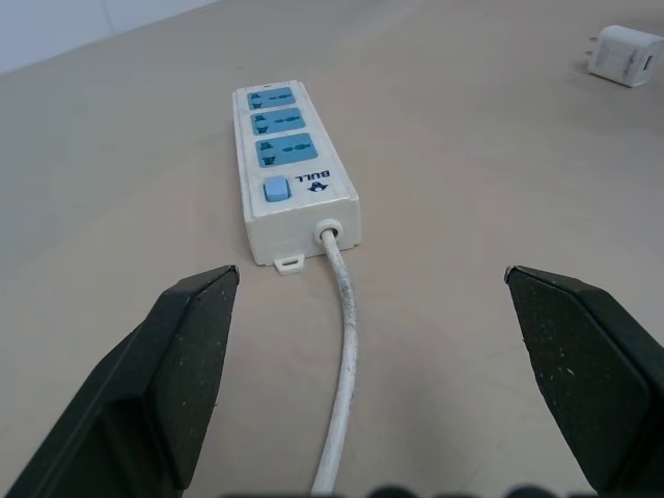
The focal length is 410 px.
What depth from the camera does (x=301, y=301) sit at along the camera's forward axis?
0.195 meters

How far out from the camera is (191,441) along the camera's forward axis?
0.071 meters

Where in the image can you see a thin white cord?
[346, 375]

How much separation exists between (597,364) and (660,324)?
135 millimetres

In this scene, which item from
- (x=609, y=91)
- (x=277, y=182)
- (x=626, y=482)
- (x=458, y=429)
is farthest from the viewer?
(x=609, y=91)

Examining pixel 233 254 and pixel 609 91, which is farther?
pixel 609 91

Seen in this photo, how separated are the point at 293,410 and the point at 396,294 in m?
0.071

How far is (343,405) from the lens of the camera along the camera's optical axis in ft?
0.479

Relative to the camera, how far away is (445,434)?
142mm

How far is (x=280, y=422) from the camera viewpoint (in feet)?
0.495

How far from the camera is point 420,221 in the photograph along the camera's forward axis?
0.231 m

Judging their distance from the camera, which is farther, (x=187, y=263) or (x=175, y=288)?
(x=187, y=263)

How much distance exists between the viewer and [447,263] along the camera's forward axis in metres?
0.203

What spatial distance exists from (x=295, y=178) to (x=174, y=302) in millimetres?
139

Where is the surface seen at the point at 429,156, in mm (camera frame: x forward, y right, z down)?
(281, 67, -65)

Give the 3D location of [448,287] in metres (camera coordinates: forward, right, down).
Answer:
(0.190, 0.054, 0.017)

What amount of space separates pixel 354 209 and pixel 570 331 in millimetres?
128

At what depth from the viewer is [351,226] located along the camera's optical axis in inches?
7.91
